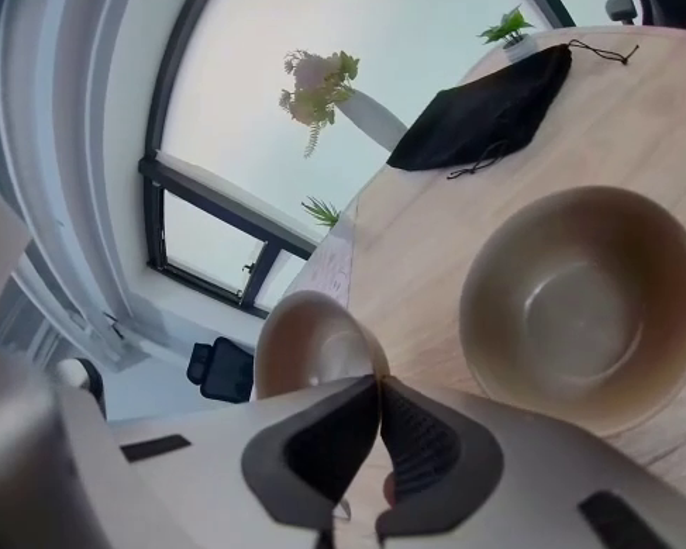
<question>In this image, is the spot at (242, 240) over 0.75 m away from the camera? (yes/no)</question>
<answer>Yes</answer>
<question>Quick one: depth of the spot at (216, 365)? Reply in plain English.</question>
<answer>Approximately 1.59 m.</answer>
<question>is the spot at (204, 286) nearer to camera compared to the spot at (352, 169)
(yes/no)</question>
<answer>No</answer>
